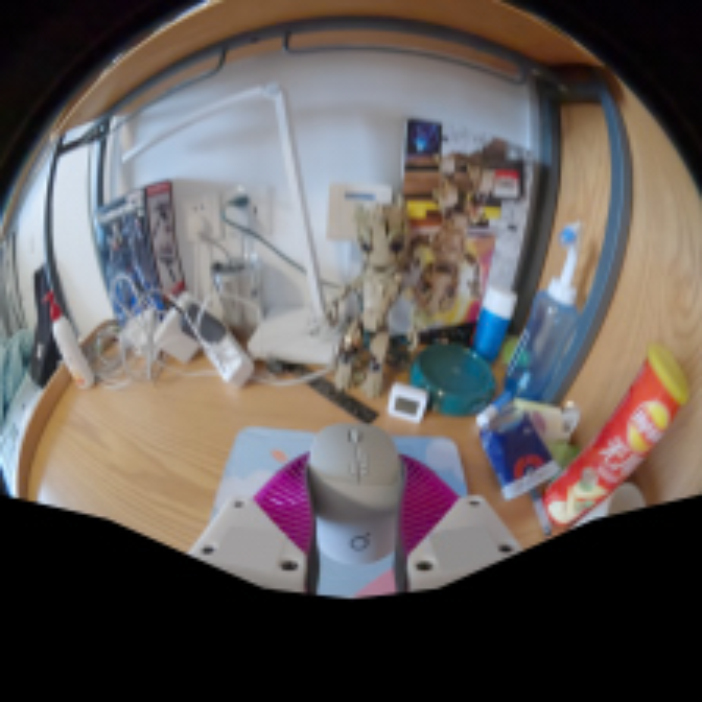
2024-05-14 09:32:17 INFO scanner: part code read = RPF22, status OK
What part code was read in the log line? RPF22
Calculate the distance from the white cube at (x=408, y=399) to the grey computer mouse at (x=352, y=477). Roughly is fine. 208 mm
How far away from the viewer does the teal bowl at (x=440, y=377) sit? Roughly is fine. 358 mm
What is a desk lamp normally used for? It is used to light up a work area.
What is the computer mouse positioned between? The two gripper fingers
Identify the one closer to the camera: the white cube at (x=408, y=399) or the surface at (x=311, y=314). the white cube at (x=408, y=399)
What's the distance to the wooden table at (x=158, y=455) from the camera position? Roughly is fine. 255 mm
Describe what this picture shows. A gripper is around a computer mouse on a cluttered wooden desk with a tree-like figure, a lamp, cables, bottles and a red tube with a yellow lid.
